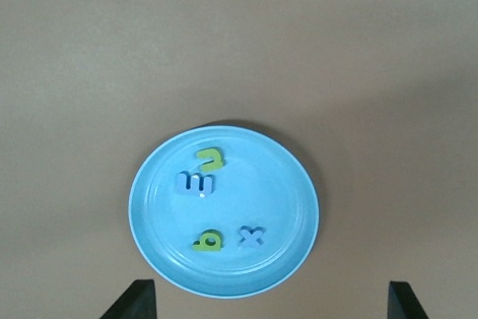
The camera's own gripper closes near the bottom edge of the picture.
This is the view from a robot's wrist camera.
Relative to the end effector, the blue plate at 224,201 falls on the left.
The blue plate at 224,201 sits 43.6 centimeters from the camera.
